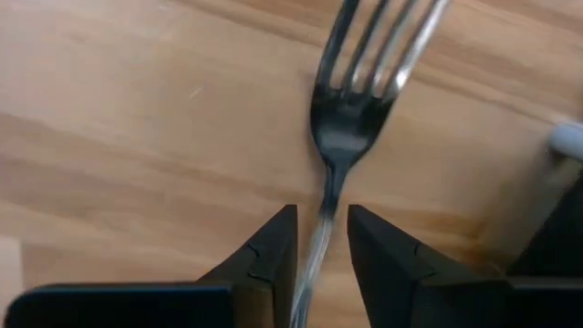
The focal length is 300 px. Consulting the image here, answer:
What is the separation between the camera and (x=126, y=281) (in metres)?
0.127

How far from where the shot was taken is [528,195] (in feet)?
0.394

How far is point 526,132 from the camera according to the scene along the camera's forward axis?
10.7 cm

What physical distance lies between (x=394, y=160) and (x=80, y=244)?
0.126 meters

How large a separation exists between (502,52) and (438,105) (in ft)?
0.082

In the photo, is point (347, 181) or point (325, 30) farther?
point (347, 181)

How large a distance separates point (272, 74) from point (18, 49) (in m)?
0.076

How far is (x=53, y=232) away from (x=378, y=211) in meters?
0.126

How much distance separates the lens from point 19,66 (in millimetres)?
92

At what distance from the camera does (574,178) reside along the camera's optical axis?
0.118m

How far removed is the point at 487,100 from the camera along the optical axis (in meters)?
0.102

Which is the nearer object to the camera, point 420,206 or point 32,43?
point 32,43

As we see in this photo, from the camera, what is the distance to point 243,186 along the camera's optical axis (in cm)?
11.2

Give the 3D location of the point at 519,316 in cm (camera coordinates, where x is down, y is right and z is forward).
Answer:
(1.9, 2.8, 3.6)

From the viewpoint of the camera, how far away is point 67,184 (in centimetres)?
10.8

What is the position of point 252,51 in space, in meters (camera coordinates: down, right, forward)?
(-0.035, -0.012, 0.093)
